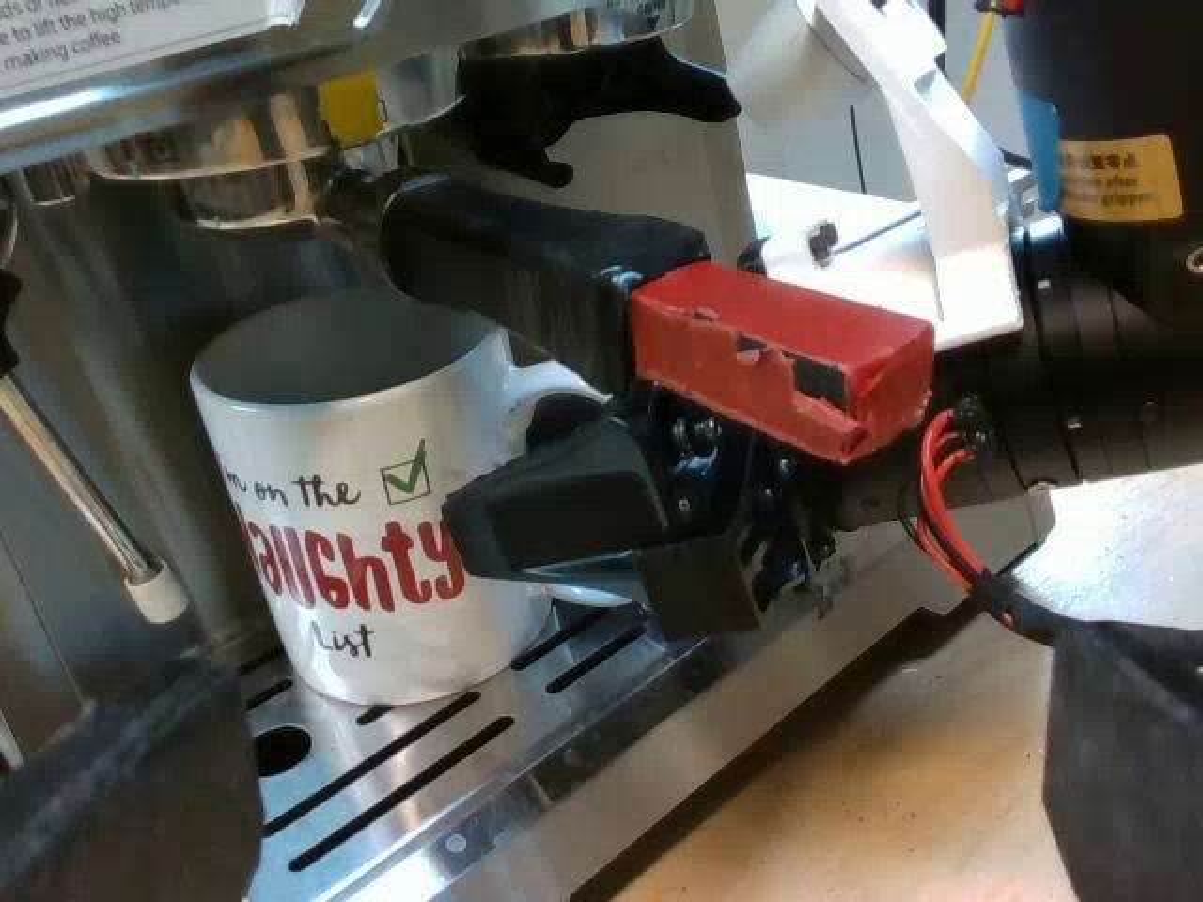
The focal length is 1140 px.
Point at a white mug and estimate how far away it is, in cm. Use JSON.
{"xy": [358, 508], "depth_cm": 28.0}
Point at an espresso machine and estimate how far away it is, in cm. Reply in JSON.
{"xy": [226, 113], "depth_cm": 20.5}
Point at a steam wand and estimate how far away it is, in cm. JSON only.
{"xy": [96, 508], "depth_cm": 30.6}
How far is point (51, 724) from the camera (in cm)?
32.5
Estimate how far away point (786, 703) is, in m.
0.34
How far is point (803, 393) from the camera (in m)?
0.16
